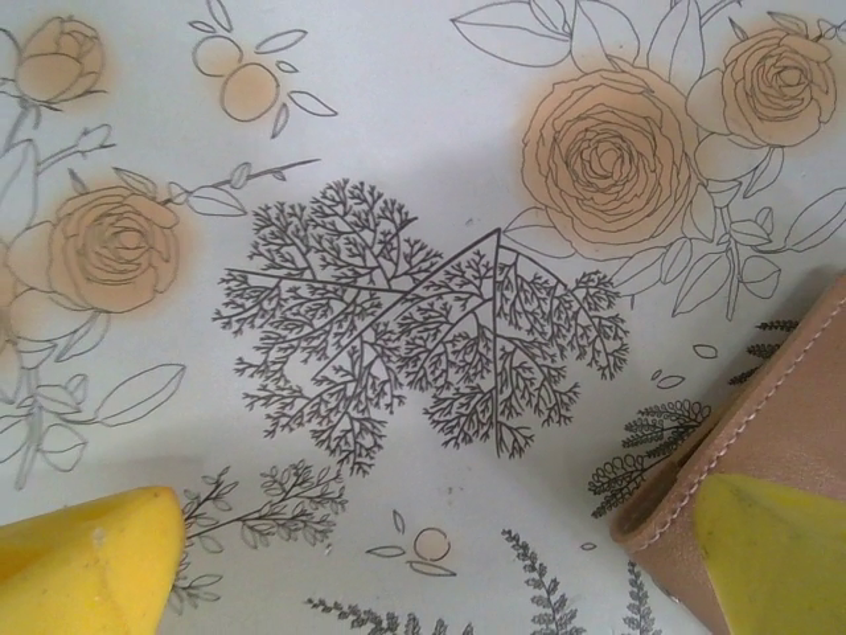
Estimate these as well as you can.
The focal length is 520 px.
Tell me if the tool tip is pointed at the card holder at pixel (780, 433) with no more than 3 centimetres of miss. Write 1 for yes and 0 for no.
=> 0
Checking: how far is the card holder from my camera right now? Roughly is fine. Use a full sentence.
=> The range from the camera to the card holder is 10 centimetres.
